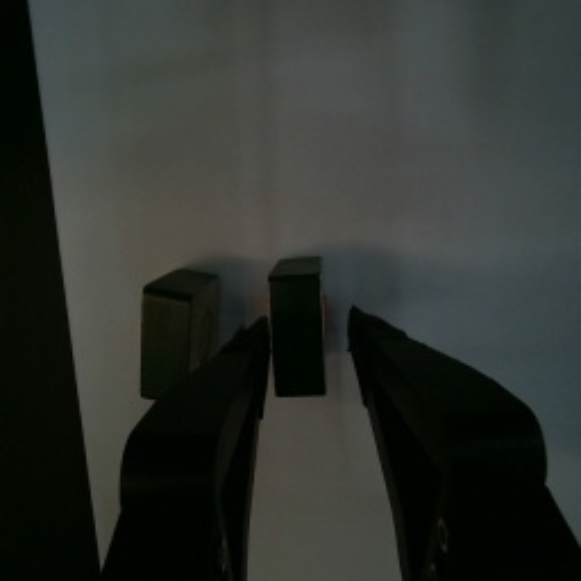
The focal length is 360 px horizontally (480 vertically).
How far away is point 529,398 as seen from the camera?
171 mm

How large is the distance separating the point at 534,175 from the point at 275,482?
6.55 inches

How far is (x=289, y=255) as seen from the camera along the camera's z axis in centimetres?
16.9

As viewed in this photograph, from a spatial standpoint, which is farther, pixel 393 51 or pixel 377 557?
pixel 377 557

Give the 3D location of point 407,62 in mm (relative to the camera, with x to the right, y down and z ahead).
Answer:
(49, -74, 151)

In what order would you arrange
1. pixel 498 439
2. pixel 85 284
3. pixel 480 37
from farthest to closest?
pixel 85 284 > pixel 480 37 > pixel 498 439

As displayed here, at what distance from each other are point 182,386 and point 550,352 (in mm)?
168

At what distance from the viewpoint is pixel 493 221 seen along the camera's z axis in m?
0.16

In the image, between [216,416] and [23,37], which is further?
[23,37]

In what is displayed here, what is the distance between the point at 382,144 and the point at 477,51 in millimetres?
48

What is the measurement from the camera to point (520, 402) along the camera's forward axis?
3.01 inches

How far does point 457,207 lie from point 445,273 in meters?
0.02

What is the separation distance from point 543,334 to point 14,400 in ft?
0.90

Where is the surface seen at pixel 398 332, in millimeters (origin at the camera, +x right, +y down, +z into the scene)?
(35, 10, 116)

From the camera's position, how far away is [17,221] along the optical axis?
7.02 inches

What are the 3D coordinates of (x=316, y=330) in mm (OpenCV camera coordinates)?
(9, 11, 140)

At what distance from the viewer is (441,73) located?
5.94 inches

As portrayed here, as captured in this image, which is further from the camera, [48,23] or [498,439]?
[48,23]

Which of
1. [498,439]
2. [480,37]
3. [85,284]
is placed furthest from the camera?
[85,284]

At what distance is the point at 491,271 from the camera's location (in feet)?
0.53

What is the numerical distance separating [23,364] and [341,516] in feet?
0.60

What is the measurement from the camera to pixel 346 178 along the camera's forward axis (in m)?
0.16

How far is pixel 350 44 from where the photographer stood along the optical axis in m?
0.15
